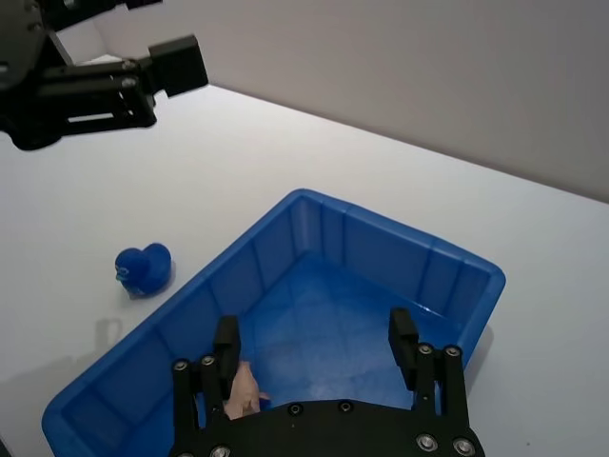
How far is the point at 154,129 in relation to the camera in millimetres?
577

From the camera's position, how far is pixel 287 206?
316mm

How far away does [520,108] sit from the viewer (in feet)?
1.308

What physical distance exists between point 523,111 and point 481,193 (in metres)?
0.096

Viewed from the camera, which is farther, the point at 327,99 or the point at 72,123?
the point at 327,99

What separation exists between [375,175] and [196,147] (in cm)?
25.8

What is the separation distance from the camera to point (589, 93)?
354 millimetres

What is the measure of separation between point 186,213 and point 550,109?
408 mm

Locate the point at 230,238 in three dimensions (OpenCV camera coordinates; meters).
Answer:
(-0.078, 0.010, 0.401)

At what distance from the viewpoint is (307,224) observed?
0.341 m

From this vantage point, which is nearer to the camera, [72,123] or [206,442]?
[206,442]

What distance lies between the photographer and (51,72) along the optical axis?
0.138m

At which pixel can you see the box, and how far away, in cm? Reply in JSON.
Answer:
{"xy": [371, 251], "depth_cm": 31.2}

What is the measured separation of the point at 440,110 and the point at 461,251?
10.09 inches

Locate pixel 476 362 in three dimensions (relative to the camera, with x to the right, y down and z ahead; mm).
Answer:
(130, 100, 280)

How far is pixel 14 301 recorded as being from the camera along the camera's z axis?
1.188 ft

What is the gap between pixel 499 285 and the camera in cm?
24.3

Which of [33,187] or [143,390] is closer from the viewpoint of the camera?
[143,390]

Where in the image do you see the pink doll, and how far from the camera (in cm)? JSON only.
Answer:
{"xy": [245, 388], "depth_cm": 24.4}
